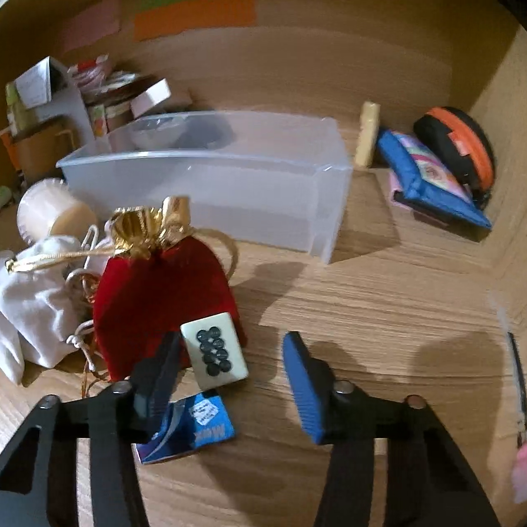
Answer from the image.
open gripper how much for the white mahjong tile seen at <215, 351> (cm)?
Just about 2.4 cm.
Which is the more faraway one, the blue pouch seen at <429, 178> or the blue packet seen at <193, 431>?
The blue pouch is further away.
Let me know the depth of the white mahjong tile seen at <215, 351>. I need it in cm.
The camera is 11.6 cm from the white mahjong tile seen at <215, 351>.
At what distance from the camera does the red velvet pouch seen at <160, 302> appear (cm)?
The depth is 12.3 cm.
